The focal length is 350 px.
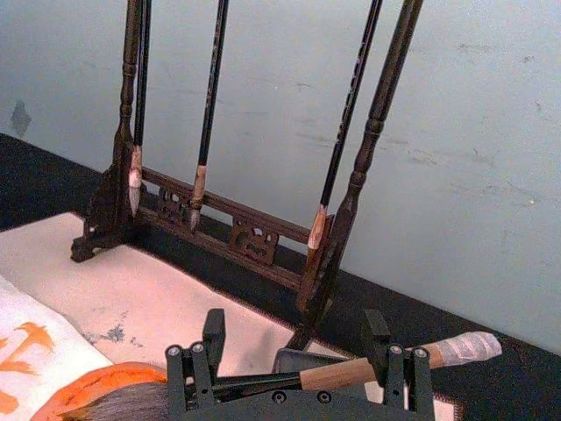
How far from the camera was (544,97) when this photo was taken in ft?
1.085

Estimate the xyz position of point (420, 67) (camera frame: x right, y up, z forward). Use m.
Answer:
(0.153, 0.154, 0.370)

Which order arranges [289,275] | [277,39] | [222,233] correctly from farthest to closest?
1. [222,233]
2. [277,39]
3. [289,275]

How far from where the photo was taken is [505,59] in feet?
1.102

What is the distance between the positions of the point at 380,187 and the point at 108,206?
0.317 meters

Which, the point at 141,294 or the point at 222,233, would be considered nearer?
the point at 141,294

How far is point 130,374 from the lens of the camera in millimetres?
236

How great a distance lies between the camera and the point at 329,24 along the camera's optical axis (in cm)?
40.0

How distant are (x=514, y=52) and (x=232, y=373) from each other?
1.292ft

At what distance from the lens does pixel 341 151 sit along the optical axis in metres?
0.257

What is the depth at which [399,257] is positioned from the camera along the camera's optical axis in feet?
1.426

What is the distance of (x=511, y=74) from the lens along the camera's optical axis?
0.337 meters

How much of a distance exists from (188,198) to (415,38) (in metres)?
0.291

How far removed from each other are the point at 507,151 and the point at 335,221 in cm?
22.0

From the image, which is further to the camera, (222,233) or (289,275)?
(222,233)

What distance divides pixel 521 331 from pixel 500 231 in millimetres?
122

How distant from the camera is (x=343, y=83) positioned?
41.1 centimetres

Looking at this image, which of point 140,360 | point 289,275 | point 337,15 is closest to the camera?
point 140,360

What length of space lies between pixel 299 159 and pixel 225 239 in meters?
0.153

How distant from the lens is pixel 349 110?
246 millimetres

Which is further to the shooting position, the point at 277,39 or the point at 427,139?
the point at 277,39

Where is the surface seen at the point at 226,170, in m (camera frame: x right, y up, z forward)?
(-0.078, 0.060, 0.516)

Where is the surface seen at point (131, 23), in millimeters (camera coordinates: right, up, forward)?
(-139, 177, 322)
